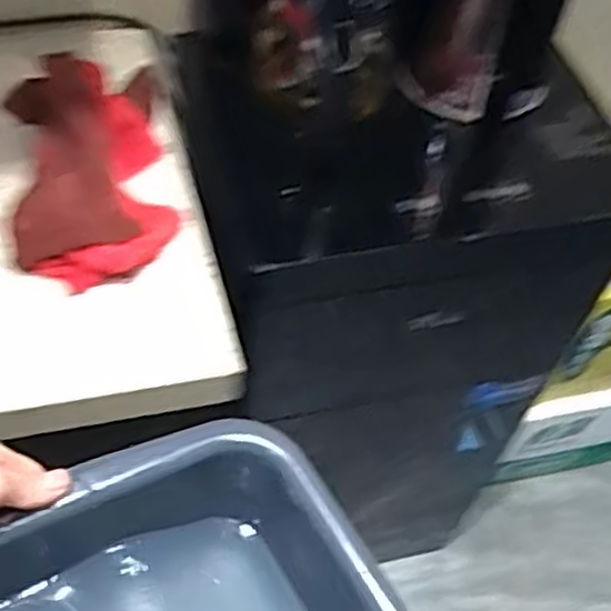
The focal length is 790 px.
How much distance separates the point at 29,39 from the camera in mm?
943

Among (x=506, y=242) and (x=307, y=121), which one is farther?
(x=307, y=121)

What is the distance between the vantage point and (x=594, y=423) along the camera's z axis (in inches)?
55.13

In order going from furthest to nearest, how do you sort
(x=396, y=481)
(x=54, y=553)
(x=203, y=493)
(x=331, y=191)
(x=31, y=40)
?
(x=396, y=481) → (x=31, y=40) → (x=331, y=191) → (x=203, y=493) → (x=54, y=553)

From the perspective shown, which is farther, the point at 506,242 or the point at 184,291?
the point at 506,242

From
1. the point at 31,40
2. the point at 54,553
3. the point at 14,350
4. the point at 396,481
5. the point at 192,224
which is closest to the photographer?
the point at 54,553

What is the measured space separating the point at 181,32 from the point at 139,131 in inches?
6.98

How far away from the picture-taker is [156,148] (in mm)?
819

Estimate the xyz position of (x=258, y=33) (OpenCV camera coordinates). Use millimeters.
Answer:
(-49, -263, 853)

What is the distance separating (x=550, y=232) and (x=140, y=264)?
1.243 feet

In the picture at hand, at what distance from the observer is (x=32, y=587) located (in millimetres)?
502

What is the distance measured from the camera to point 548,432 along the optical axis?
1.381 metres

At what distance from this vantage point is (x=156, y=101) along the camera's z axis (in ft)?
2.787

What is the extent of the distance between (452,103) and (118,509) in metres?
0.542

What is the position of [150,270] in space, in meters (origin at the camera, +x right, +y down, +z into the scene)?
(-0.138, -0.028, 0.710)

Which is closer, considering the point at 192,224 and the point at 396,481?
the point at 192,224

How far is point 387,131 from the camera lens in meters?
0.831

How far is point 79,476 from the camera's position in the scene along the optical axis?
47.4cm

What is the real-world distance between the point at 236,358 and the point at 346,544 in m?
0.232

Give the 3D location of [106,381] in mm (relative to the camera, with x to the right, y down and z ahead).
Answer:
(-162, 62, 630)

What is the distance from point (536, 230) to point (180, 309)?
1.105ft

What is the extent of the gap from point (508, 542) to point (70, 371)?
3.396 feet

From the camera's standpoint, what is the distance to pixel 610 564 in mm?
1407
